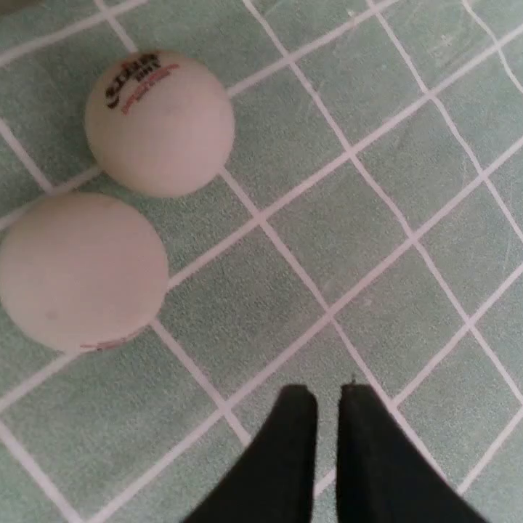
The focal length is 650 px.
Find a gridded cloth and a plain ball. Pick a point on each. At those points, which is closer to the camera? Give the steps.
Gridded cloth: at (475, 238), depth ≈ 25.3 cm
Plain ball: at (158, 122), depth ≈ 16.5 cm
Compare the depths: 16.5 < 25.3
Closer to the camera: plain ball
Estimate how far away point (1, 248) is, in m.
0.159
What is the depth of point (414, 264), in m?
0.236
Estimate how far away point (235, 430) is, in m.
0.193
